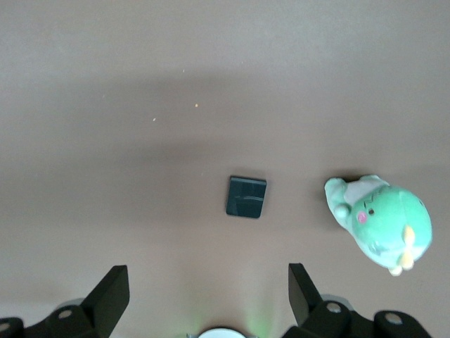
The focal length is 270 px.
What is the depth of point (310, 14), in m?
0.43
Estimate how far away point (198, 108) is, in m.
0.49
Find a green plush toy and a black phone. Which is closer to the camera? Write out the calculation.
Green plush toy: at (383, 222), depth ≈ 37.3 cm
Black phone: at (247, 197), depth ≈ 54.3 cm
Depths: 37.3 < 54.3
Closer: green plush toy
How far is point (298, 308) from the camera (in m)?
0.13
